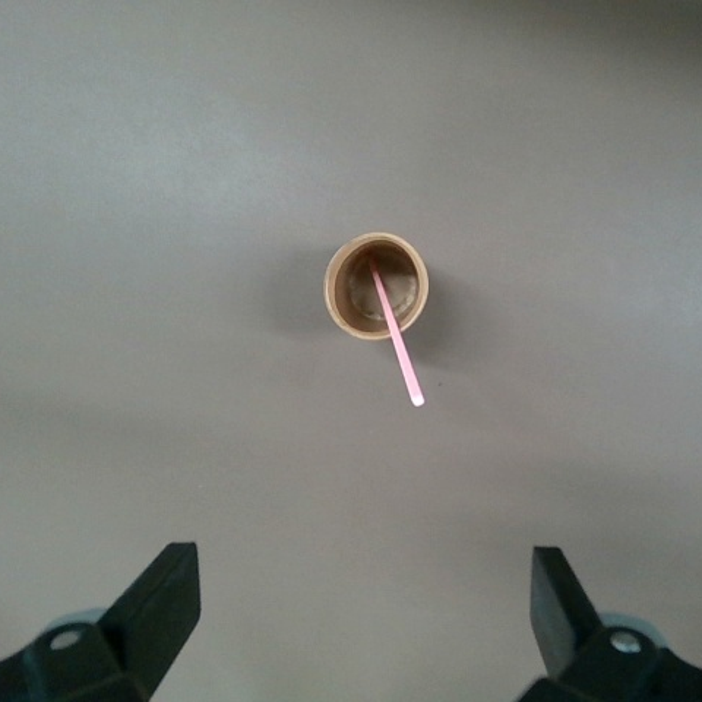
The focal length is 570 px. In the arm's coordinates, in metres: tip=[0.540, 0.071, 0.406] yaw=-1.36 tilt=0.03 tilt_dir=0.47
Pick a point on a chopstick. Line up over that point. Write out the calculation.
Chopstick: pixel (398, 337)
Going straight down, the gripper lands at: (397, 377)
Gap right in the picture ≈ 0.003 m
Gap up in the picture ≈ 0.049 m
Picture right, in the arm's axes = (cos(yaw), sin(yaw)) = (cos(-1.36), sin(-1.36)) = (0.209, -0.978)
Picture up, in the arm's axes = (-sin(yaw), cos(yaw)) = (0.978, 0.209)
Move = gap right × picture right + gap up × picture up = 0.003 × (0.209, -0.978) + 0.049 × (0.978, 0.209) = (0.049, 0.007) m
Target = tip + move = (0.540, 0.071) + (0.049, 0.007) = (0.589, 0.078) m
Distance to move = √(0.049² + 0.007²) = 0.049 m
Lined up before the move (within 0.02 m)? 0.049 ≥ 0.02, so no
